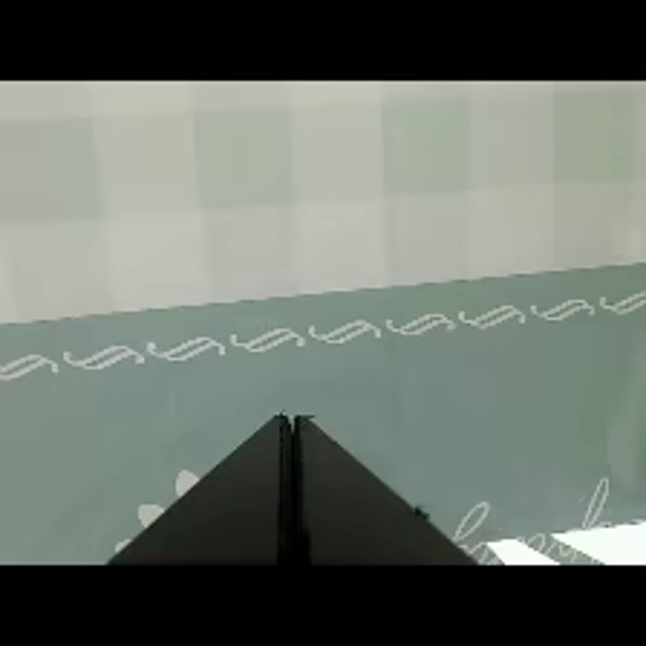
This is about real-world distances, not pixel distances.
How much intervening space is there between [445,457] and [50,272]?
0.197 m

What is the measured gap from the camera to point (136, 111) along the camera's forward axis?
0.905ft

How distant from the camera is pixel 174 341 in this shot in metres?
0.298

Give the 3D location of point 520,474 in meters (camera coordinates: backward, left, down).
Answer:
(-0.341, -0.108, 0.069)

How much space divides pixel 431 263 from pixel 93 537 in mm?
194

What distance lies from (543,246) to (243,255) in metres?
0.138

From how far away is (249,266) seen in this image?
0.297 meters

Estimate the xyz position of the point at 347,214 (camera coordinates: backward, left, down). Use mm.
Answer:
(-299, -20, -52)

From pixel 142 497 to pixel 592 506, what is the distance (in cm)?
22.4

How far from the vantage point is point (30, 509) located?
302mm

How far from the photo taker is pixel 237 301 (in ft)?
0.981

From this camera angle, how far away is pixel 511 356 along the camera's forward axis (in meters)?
0.327

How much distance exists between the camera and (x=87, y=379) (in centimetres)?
29.5

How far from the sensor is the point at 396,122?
0.295m

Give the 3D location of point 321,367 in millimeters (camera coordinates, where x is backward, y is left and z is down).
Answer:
(-312, -9, 15)

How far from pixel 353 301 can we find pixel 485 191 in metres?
0.077

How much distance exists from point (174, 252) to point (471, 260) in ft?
0.434

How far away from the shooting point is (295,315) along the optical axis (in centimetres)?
30.5
